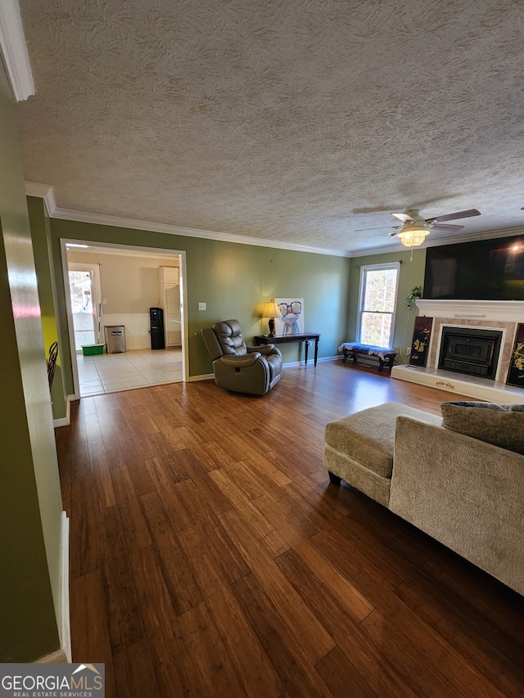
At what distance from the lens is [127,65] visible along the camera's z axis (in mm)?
1267

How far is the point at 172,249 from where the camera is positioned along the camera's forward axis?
14.2ft

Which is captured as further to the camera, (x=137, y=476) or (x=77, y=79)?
(x=137, y=476)

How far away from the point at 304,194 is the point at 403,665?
3.35 metres

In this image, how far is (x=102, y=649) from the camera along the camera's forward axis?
1125mm

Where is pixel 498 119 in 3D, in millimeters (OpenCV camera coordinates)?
(1371, -1330, 1607)

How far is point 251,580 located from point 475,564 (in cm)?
112

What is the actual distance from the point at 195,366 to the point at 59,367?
6.57ft

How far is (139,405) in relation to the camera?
3684 mm

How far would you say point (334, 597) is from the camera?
52.7 inches

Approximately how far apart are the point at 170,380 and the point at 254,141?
384cm

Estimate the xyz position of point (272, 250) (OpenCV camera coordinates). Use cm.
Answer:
(20, -191, 538)

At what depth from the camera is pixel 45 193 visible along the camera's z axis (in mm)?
2762

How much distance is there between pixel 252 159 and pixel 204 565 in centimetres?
270

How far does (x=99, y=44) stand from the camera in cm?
116

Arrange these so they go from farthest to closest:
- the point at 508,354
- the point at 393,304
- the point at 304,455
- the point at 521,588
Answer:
1. the point at 393,304
2. the point at 508,354
3. the point at 304,455
4. the point at 521,588

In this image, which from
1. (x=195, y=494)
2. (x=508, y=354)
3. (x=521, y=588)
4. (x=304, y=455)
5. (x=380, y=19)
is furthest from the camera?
(x=508, y=354)

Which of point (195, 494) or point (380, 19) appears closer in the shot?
point (380, 19)

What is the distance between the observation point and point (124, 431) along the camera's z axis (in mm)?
2959

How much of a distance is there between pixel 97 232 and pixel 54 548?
381 cm

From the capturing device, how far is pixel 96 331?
6.79m

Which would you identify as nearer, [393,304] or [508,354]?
[508,354]

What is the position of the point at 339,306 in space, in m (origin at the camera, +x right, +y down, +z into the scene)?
(1.85, -1.02, 6.62)
